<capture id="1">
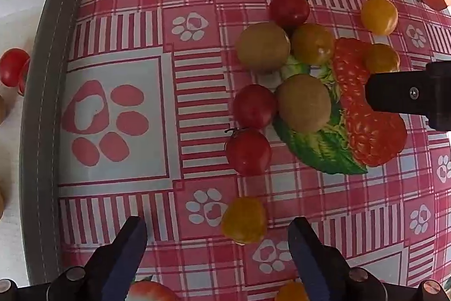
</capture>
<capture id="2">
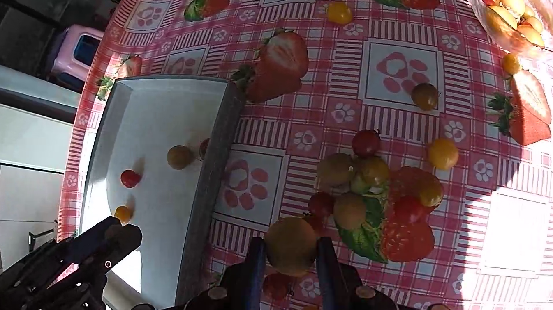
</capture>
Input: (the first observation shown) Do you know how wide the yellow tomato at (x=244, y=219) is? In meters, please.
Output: 0.020
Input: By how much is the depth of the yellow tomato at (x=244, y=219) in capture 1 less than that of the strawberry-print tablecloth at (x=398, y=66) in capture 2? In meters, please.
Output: 0.083
